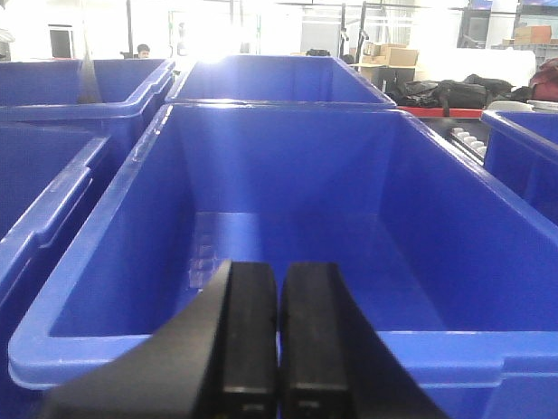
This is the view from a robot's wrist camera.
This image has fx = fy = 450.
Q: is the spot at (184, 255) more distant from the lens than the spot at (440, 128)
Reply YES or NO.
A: NO.
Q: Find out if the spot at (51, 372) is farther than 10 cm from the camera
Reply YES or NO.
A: YES.
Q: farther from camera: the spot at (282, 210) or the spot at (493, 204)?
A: The spot at (282, 210).
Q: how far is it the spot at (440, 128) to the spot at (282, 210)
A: 60.0 cm.
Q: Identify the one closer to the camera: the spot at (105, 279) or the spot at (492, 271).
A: The spot at (105, 279).
